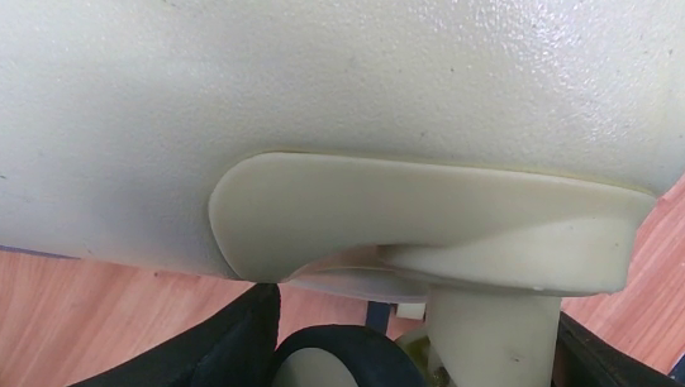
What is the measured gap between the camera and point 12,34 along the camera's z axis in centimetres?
10.1

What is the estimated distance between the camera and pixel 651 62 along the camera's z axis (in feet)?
0.27

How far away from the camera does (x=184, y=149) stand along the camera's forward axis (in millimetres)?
102

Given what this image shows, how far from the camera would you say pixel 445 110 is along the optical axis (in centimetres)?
8.6

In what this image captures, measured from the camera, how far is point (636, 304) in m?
0.31

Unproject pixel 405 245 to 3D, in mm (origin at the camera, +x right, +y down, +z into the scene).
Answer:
(11, 9, 96)

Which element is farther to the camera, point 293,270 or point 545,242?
point 293,270

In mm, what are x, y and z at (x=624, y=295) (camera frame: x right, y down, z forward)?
(172, 62, 309)

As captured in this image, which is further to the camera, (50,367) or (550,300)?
(50,367)

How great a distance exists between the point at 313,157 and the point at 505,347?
5.0cm

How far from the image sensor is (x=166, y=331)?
0.34 metres

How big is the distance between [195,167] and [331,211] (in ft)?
0.09

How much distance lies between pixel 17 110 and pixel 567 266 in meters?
0.10

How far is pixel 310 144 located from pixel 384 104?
15mm

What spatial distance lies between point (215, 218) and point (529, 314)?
0.205 ft

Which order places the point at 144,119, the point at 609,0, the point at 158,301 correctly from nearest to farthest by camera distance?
the point at 609,0
the point at 144,119
the point at 158,301

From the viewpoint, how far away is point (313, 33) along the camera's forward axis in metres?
0.09

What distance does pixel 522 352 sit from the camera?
10.0 centimetres

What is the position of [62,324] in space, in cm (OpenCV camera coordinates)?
(-16.8, 8.0, 35.2)

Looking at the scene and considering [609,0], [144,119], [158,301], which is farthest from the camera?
[158,301]

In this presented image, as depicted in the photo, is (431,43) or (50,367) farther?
(50,367)

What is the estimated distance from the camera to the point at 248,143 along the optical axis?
9.8 centimetres
